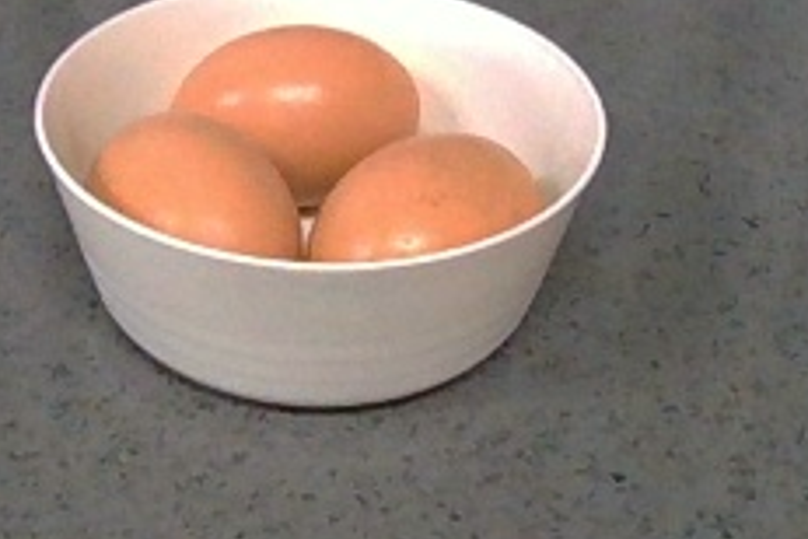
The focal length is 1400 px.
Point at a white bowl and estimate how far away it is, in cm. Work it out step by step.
Location: (285, 334)
Endpoints: (61, 192), (578, 192)
Apparent size = 578 - 61 = 517 px
Physical size ~ 10.3 cm
Depth = focal length * physical size / apparent size = 1400 * 10.3 / 517 = 27.9 cm
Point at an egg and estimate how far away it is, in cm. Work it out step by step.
Location: (431, 194)
Endpoints: (319, 215), (529, 174)
Apparent size = sqrt((529 - 319)**2 + (215 - 174)**2) = 214 px
Physical size ~ 4.3 cm
Depth = focal length * physical size / apparent size = 1400 * 4.3 / 214 = 28.1 cm
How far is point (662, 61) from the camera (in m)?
0.408
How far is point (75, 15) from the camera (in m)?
0.430
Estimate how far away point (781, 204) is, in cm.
34.4
